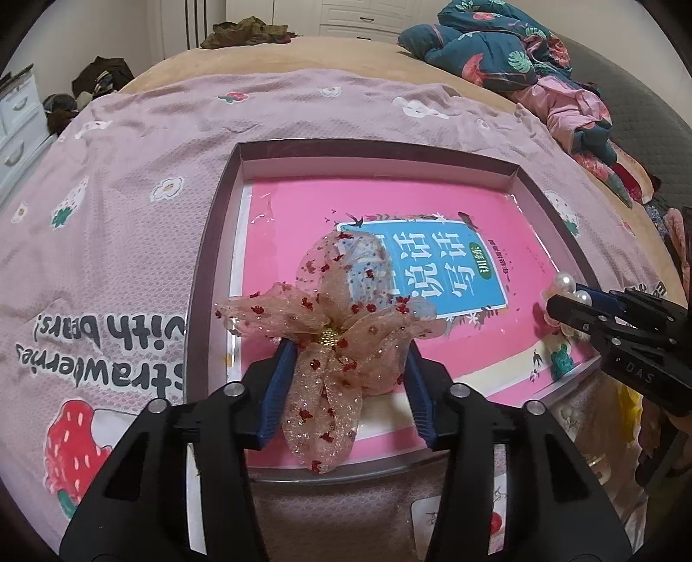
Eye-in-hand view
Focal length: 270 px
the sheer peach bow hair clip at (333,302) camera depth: 5 in
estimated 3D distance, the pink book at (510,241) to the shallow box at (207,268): 10 in
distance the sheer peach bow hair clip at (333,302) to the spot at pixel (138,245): 6 in
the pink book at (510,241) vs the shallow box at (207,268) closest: the shallow box
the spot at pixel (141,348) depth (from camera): 5 in
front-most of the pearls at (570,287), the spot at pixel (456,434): the spot at pixel (456,434)
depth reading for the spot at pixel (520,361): 6 in
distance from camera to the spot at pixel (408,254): 7 in
